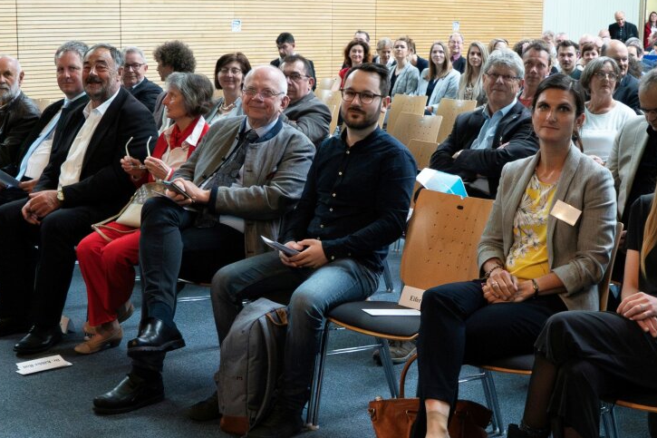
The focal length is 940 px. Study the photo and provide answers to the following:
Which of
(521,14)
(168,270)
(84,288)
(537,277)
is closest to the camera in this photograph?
(537,277)

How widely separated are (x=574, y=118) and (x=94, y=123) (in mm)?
2430

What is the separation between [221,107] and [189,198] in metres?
1.52

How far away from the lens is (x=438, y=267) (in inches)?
136

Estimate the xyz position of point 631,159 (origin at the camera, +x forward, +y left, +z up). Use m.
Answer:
(4.02, -1.26, 0.25)

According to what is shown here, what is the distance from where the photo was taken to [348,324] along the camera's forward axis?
125 inches

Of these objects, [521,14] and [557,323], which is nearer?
[557,323]

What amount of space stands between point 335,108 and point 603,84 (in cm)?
320

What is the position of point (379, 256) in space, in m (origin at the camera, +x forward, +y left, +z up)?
(3.51, -0.19, -0.14)

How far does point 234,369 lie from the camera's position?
3.24 metres

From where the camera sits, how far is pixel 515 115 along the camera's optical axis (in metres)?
4.39

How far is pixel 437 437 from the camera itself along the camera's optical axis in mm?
2721

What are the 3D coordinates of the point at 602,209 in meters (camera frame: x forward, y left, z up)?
(2.95, -0.84, 0.03)

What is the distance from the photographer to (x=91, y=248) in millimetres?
4034

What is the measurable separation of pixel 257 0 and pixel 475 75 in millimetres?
6104

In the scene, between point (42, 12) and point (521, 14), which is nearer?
point (42, 12)

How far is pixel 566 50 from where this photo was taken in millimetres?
7844

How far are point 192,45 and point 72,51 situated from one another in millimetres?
7775

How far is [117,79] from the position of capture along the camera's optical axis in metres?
4.58

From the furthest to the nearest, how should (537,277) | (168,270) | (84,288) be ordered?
(84,288)
(168,270)
(537,277)

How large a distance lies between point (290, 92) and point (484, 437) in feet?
8.49

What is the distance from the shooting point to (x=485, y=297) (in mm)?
2988

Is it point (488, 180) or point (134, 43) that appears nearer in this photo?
point (488, 180)
